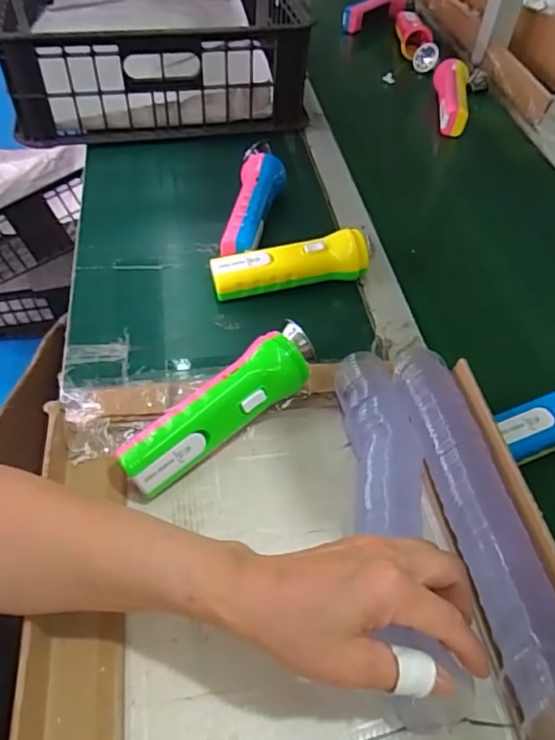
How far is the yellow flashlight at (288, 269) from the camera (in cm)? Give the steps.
Opposite edges: (212, 280), (369, 249)
Physical size ≈ 16.4 cm
Size in the image = √((369 - 212)² + (280 - 249)²) = 160 px
Focal length ≈ 560 px
Distance = focal length · physical size / size in the image = 560 · 16.4 / 160 = 57.4 cm
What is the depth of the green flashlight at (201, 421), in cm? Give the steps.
Opposite edges: (128, 481), (309, 339)
Physical size ≈ 17.8 cm
Size in the image = √((309 - 128)² + (481 - 339)²) = 230 px
Distance = focal length · physical size / size in the image = 560 · 17.8 / 230 = 43.3 cm
